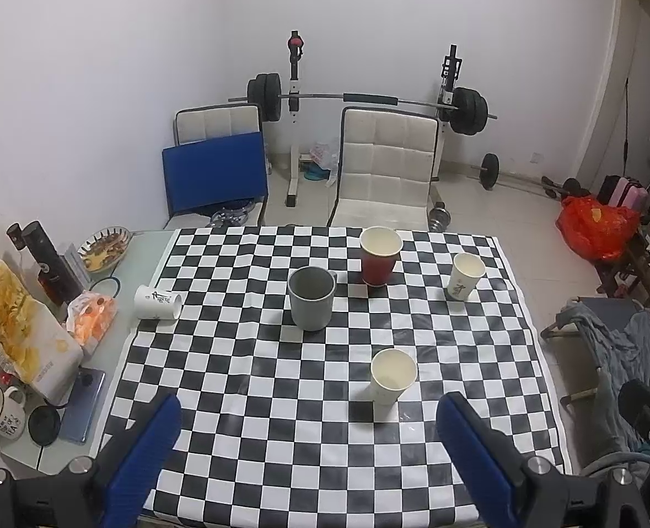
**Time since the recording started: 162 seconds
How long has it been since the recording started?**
It has been 162 seconds since the recording started.

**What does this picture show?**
Two gripper arms with blue pads reach over a table with a black and white checkered cloth and several cups on it, with chairs and a barbell on a rack behind.

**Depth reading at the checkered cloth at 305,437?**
roughly 506 mm

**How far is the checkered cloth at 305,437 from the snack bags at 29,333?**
roughly 578 mm

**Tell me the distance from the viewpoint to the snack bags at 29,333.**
roughly 467 mm

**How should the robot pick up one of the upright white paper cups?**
Grip it gently around its sides and keep it upright so it isn't crushed or spilled.

